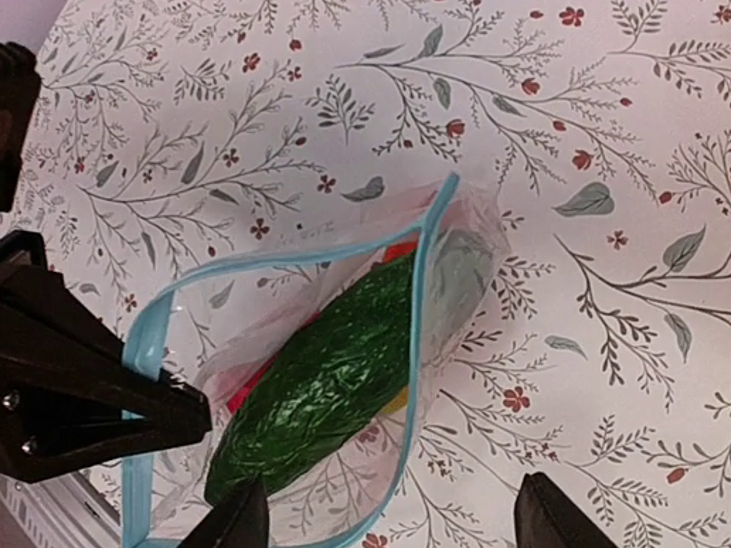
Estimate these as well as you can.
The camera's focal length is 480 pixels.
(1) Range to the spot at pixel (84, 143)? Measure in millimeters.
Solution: 407 millimeters.
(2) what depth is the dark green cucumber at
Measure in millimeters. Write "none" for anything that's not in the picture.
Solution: 169 millimeters.
